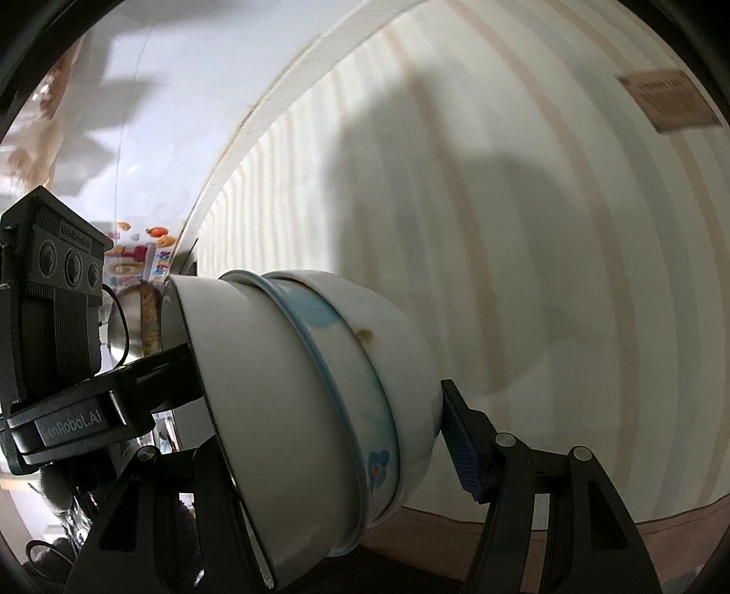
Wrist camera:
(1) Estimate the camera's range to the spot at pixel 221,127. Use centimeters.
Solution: 30.6 cm
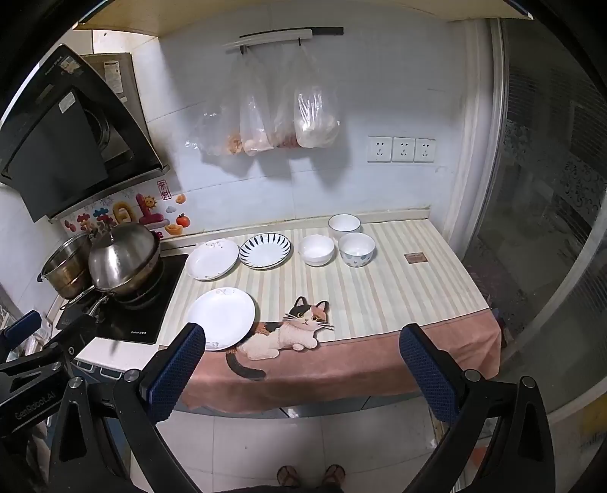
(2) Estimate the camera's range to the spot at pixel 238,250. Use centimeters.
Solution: 82.5 cm
